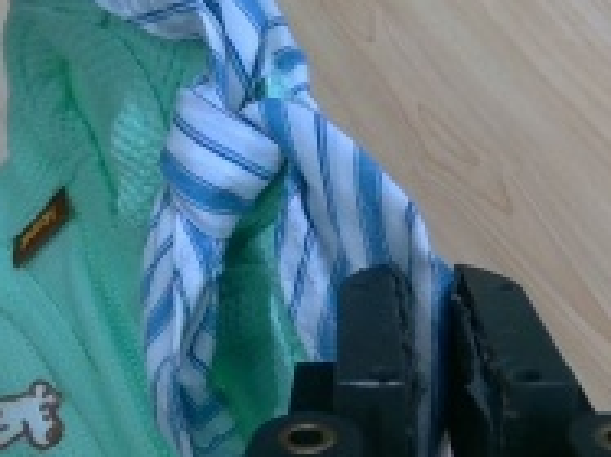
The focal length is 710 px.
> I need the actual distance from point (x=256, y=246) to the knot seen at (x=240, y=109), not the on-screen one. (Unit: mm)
20 millimetres
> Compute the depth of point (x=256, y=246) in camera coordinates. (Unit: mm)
105 millimetres
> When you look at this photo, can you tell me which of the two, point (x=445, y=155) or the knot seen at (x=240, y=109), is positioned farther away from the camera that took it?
point (x=445, y=155)
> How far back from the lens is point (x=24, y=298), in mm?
225 millimetres
